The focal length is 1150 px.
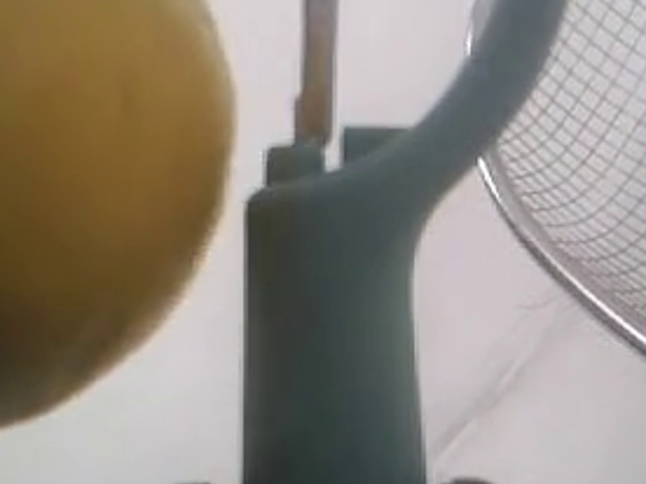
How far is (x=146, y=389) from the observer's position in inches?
15.80

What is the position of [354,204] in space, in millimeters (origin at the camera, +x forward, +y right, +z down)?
(111, 3, -4)

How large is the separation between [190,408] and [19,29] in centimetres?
30.0

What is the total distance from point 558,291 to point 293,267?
0.25m

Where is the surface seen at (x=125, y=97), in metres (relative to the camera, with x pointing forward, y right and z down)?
(0.103, -0.018, -0.013)

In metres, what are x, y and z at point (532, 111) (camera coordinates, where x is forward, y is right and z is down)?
(0.310, 0.056, -0.035)

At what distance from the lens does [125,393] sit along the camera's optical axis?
405 mm

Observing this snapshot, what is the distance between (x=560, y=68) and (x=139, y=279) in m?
0.23

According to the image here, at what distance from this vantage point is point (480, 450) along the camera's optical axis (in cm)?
33.1

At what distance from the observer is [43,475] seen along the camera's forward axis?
0.41 metres

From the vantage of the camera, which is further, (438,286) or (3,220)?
(438,286)

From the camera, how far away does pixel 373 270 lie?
10.9 centimetres

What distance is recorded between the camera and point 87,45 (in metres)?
0.10

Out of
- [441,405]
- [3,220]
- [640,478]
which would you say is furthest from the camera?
[441,405]

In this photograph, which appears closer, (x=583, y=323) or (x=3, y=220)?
(x=3, y=220)

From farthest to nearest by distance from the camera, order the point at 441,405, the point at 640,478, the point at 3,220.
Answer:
the point at 441,405 > the point at 640,478 > the point at 3,220

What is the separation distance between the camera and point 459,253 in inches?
14.45

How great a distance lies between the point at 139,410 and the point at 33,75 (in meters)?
0.31

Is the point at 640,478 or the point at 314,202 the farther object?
the point at 640,478

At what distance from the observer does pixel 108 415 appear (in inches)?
15.92

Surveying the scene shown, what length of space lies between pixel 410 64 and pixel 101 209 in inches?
12.60

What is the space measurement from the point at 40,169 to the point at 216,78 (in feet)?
0.09

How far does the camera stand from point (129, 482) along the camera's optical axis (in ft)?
1.26
